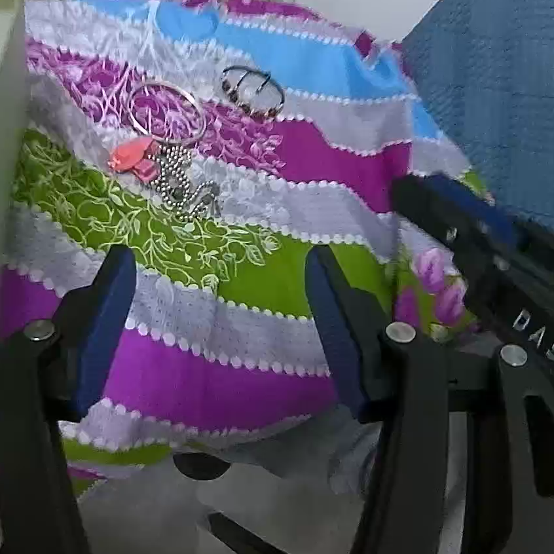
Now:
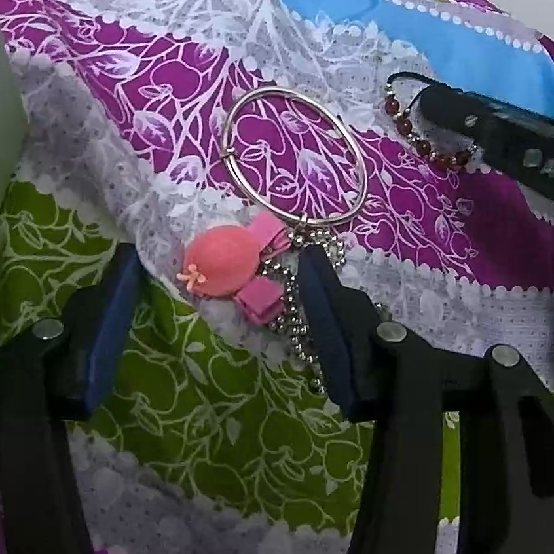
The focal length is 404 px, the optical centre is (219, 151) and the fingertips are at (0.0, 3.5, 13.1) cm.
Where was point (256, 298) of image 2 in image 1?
[142, 168]
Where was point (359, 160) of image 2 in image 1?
[201, 115]
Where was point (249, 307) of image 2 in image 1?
[139, 172]
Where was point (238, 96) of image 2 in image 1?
[133, 86]
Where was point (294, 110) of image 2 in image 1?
[165, 91]
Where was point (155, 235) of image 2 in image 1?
[95, 147]
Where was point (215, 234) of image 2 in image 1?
[124, 146]
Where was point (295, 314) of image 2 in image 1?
[163, 181]
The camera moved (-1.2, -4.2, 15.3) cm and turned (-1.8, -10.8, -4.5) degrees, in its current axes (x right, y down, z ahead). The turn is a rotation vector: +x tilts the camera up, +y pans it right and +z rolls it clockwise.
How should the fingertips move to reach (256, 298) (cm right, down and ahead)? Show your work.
In image 1: (142, 168)
Lens distortion: small
Corrected for the turn = (142, 168) rotated by (1.8, 10.8, 4.5) degrees = (218, 152)
Shift in y = 152 - 298 = -146 px
Pixels from centre = 152 - 151 = 1 px
Depth = (focal length * move down - pixels from centre * move ahead) / shift = (404 * (-4.2) - 1 * 15.3) / (-146) = (-1696.8 - 15.3) / (-146) = -1712.1 / (-146) = 11.7 cm
Right of the camera: about 1.1 cm
Down from the camera: about 4.5 cm
Offset = (right, down, depth) - fingertips = (1.1, 4.5, 11.7) - (0.0, 3.5, 13.1) = (1.1, 1.0, -1.4) cm
Between the fingers? yes
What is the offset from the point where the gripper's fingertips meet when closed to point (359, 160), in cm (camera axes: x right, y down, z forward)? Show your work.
In image 1: (201, 115)
Lens distortion: too large to triangulate
Depth by eye: about 16.9 cm
Right of the camera: about 6.1 cm
Down from the camera: about 0.4 cm
Offset = (right, down, depth) - fingertips = (6.1, 0.4, 16.9) - (0.0, 3.5, 13.1) = (6.1, -3.1, 3.8) cm
Between the fingers? no
